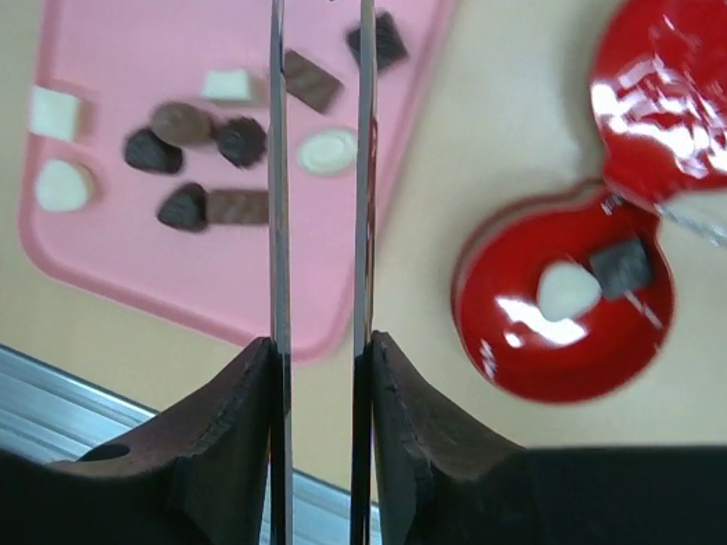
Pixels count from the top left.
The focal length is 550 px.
<question>Measure how far the surface at (174, 326) and the surface at (455, 230) are from each other. Report lengths in mm. Leave out the unit.</question>
<answer>187</answer>
<question>What distance separates the surface at (178, 419) from the camera (mm)? Leave out the unit.</question>
<answer>88</answer>
<question>Quick one: depth of the surface at (314, 448) (mm)? Leave out the unit.</question>
<answer>360</answer>
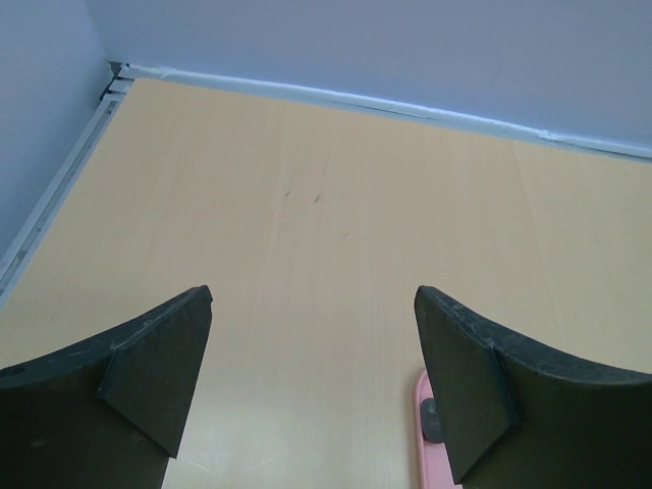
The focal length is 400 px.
<question>Measure how far the surface at (384, 25) and the surface at (545, 71) are from each other. Report lengths in mm. Leave out the unit.</question>
<answer>212</answer>
<question>What distance separates the surface at (101, 203) from the camera (mm)? Leave out the unit.</question>
<answer>398</answer>
<question>Quick one: depth of the surface at (141, 395) (mm)? Leave out the unit.</question>
<answer>96</answer>
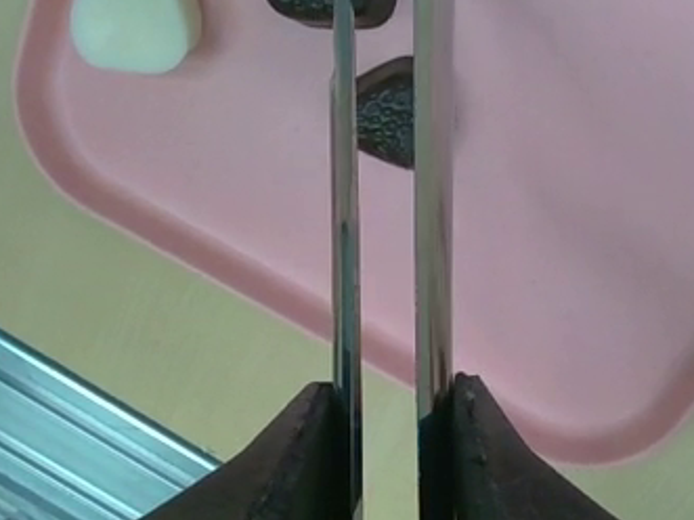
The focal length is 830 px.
<question>Measure how far the surface at (558, 99) and the surface at (223, 250) are from each other. Report lengths in mm. Leave out the unit.</question>
<answer>112</answer>
<question>What distance separates the surface at (537, 336) from the camera (mm)? Leave out the unit.</question>
<answer>244</answer>
<question>Quick one: depth of the surface at (223, 250) (mm)? Leave out the unit.</question>
<answer>262</answer>
